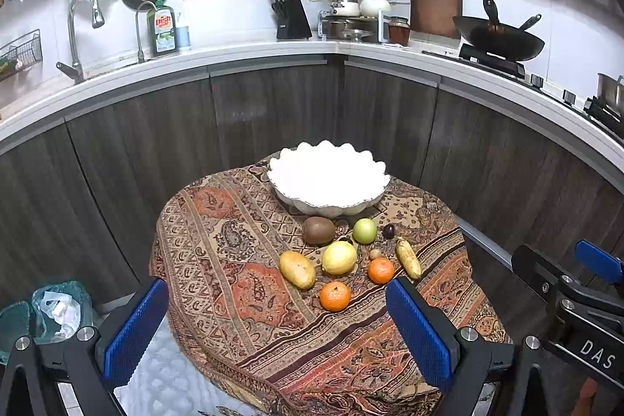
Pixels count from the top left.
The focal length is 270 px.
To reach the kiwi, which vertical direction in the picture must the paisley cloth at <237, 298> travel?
Up.

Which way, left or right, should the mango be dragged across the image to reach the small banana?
Right.

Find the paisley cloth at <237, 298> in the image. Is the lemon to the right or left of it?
Right.

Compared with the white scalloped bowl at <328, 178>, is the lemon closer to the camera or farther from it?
Closer.

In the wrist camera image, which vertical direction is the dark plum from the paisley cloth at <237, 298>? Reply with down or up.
Up.

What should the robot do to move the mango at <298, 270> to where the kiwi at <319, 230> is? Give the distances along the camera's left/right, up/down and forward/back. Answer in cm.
Right: 4.3 cm, then up: 5.6 cm, then forward: 6.5 cm.

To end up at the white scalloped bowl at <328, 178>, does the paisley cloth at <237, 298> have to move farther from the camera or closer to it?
Farther.

